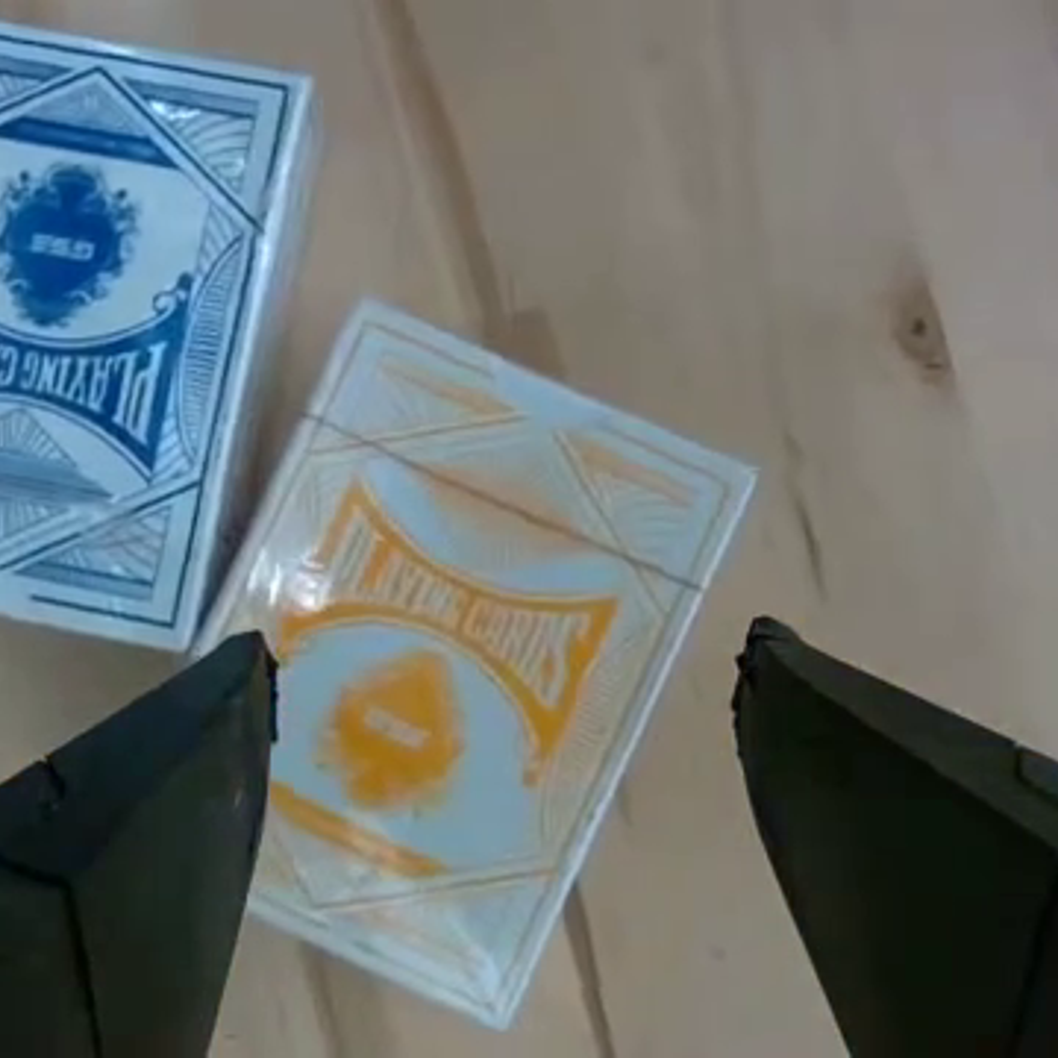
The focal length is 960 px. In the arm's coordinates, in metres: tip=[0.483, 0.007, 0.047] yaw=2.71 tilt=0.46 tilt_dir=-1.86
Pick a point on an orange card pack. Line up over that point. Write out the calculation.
Orange card pack: pixel (448, 648)
Where the gripper would land: (517, 666)
Offset right in the image ≈ -0.011 m
Offset up in the image ≈ 0.003 m
Image right, in the arm's axes = (cos(yaw), sin(yaw)) = (cos(2.71), sin(2.71)) = (-0.908, 0.418)
Image up, in the arm's axes = (-sin(yaw), cos(yaw)) = (-0.418, -0.908)
Move = offset right × image right + offset up × image up = -0.011 × (-0.908, 0.418) + 0.003 × (-0.418, -0.908) = (0.009, -0.007) m
Target = tip + move = (0.483, 0.007) + (0.009, -0.007) = (0.492, 0.000) m
Distance to move = √(0.009² + (-0.007)²) = 0.011 m
Already lined up (within 0.02 m)? 0.011 < 0.02, so yes
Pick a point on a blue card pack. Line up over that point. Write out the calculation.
Blue card pack: pixel (48, 318)
Where the gripper would land: (517, 666)
Offset right in the image ≈ -0.071 m
Offset up in the image ≈ 0.052 m
Image right, in the arm's axes = (cos(yaw), sin(yaw)) = (cos(2.71), sin(2.71)) = (-0.908, 0.418)
Image up, in the arm's axes = (-sin(yaw), cos(yaw)) = (-0.418, -0.908)
Move = offset right × image right + offset up × image up = -0.071 × (-0.908, 0.418) + 0.052 × (-0.418, -0.908) = (0.043, -0.077) m
Target = tip + move = (0.483, 0.007) + (0.043, -0.077) = (0.526, -0.070) m
Distance to move = √(0.043² + (-0.077)²) = 0.088 m
Already lined up (within 0.02 m)? 0.088 ≥ 0.02, so no
